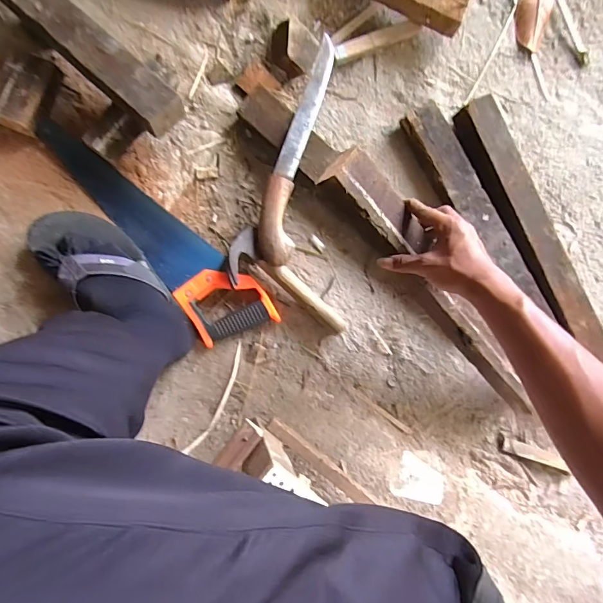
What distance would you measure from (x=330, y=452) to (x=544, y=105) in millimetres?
722

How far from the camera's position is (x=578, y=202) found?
2.463 feet

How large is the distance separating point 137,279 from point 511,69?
74.3cm

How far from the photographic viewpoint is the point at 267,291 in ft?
2.228

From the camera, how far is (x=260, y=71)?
674 mm

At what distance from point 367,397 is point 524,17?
0.736m

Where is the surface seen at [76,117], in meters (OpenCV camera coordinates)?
(-0.338, -0.277, 0.631)

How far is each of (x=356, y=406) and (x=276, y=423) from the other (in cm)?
14.3

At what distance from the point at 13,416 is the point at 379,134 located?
2.205ft

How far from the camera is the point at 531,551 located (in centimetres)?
68.4

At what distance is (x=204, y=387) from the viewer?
656 millimetres

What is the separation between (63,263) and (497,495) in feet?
2.475

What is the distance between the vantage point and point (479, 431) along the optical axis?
0.716 meters

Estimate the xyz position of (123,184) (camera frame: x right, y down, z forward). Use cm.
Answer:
(-27.0, -17.7, 63.7)

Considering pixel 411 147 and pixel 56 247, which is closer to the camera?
pixel 56 247

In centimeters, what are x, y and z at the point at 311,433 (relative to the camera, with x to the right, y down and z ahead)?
(1.6, 21.0, 66.7)

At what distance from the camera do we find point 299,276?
0.686m

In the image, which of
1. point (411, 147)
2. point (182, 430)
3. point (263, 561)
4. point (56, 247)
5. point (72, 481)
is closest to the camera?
point (72, 481)

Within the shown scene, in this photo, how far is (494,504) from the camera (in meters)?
0.686

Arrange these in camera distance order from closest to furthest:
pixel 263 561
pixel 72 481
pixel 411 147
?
1. pixel 72 481
2. pixel 263 561
3. pixel 411 147

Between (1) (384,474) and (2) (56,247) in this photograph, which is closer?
(2) (56,247)

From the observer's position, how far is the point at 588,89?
0.771m

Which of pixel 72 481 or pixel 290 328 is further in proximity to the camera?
pixel 290 328
